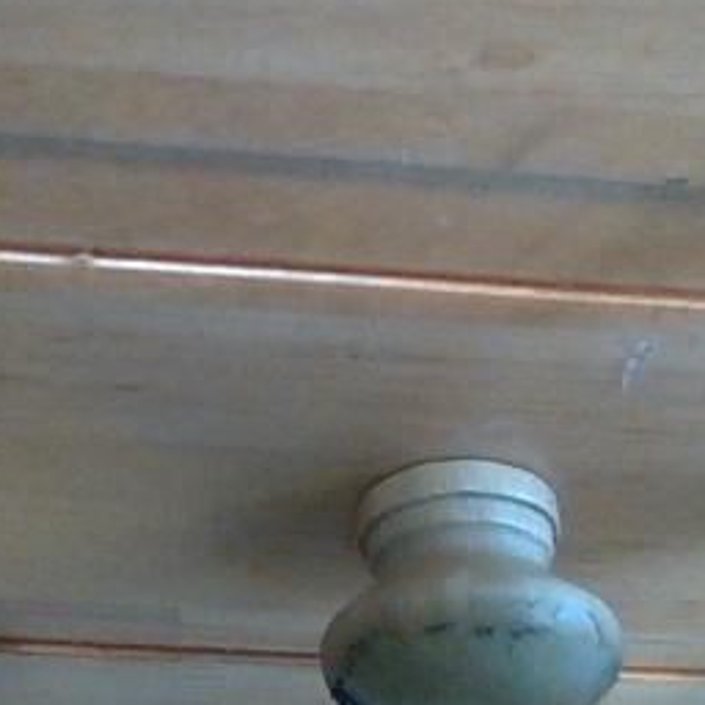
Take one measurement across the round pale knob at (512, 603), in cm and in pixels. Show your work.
Real size ≈ 2.0 cm
Edges: (351, 603), (601, 603)
Size in the image = 601 - 351 = 250 px
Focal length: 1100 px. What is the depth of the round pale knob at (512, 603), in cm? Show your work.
Distance = focal length * real size / size in the image = 1100 * 2.0 / 250 = 8.8 cm
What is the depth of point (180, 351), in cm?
8.6
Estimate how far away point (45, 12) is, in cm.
6.4
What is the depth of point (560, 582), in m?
0.088
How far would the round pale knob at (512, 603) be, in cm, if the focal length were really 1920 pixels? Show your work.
Distance = focal length * real size / size in the image = 1920 * 2.0 / 250 = 15.4 cm
